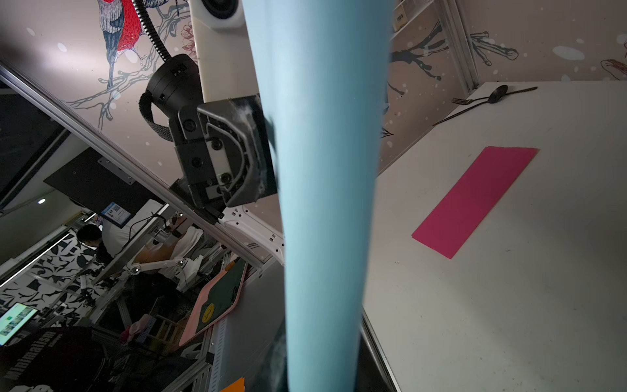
Would you mind estimating how wide the magenta sheet @ (475, 199) is? Report lengths in cm. Reply in plain English.
Answer: My estimate is 10.2 centimetres.
What is the maximum extent of the magenta sheet @ (475, 199)? Report lengths in cm. Reply in plain English.
Answer: My estimate is 29.9 centimetres.
Estimate how far from the lens the magenta sheet @ (475, 199) is. Report lengths in cm. Reply in plain English.
Answer: Close to 49.0 centimetres.
